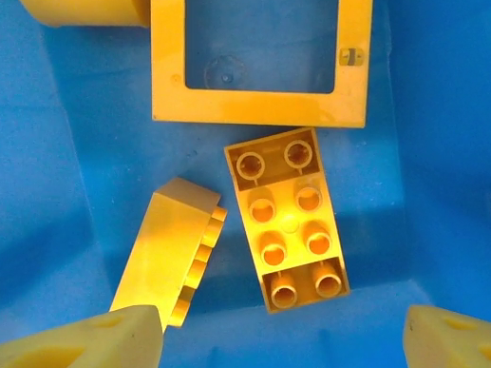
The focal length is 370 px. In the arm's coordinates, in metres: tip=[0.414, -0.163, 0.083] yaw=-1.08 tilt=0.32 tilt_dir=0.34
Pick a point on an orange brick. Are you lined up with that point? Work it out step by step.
Orange brick: pixel (287, 234)
Going straight down, the gripper lands at: (276, 270)
Offset right in the image ~ 0.003 m
Offset up in the image ~ 0.013 m
Image right, in the arm's axes = (cos(yaw), sin(yaw)) = (cos(-1.08), sin(-1.08)) = (0.471, -0.882)
Image up, in the arm's axes = (-sin(yaw), cos(yaw)) = (0.882, 0.471)
Move = offset right * image right + offset up * image up = 0.003 * (0.471, -0.882) + 0.013 * (0.882, 0.471) = (0.013, 0.003) m
Target = tip + move = (0.414, -0.163) + (0.013, 0.003) = (0.427, -0.160) m
Length of the move = sqrt(0.013**2 + 0.003**2) = 0.013 m
Lined up (within 0.02 m)? 0.013 < 0.02, so yes
